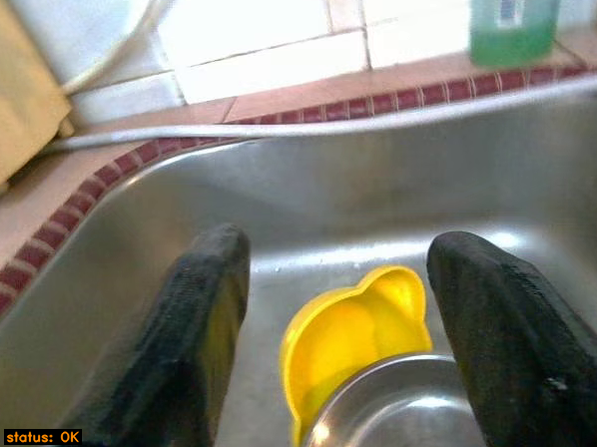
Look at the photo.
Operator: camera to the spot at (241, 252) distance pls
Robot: about 8.9 cm
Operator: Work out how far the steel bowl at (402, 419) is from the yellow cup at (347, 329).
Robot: about 6.9 cm
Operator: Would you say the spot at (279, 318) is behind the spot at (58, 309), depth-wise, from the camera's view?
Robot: yes
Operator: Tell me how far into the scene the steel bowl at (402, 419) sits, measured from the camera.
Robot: about 26.6 cm
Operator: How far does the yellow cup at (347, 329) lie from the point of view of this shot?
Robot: about 29.0 cm
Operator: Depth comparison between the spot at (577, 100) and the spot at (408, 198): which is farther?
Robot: the spot at (408, 198)
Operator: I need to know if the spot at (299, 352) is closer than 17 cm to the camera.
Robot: no
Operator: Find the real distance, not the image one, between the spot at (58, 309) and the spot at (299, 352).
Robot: about 16.5 cm
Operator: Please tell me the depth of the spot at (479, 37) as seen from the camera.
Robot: about 31.1 cm
